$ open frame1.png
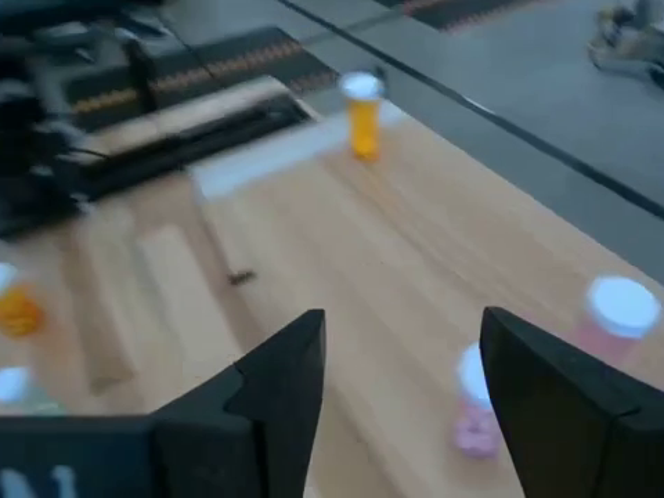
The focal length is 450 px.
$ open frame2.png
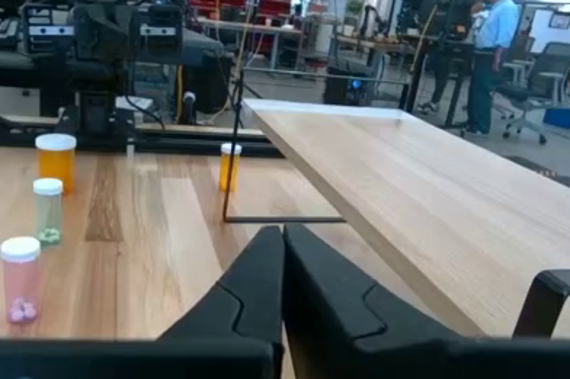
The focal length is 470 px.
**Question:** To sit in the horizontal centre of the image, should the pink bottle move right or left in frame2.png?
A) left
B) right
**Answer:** B

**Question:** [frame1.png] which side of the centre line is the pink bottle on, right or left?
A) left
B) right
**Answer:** B

